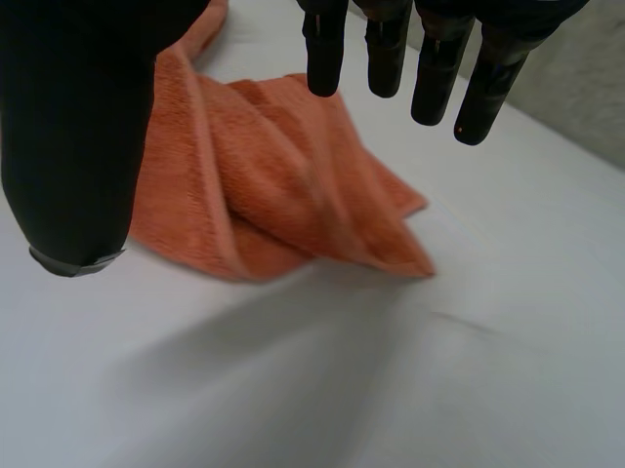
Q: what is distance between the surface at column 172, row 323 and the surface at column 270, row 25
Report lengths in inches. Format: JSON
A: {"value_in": 19.9}
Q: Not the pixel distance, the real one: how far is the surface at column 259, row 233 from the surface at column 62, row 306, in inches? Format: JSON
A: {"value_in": 4.2}
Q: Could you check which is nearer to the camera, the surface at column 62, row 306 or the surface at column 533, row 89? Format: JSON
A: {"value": "surface at column 62, row 306"}
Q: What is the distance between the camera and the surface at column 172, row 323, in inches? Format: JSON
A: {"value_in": 6.9}
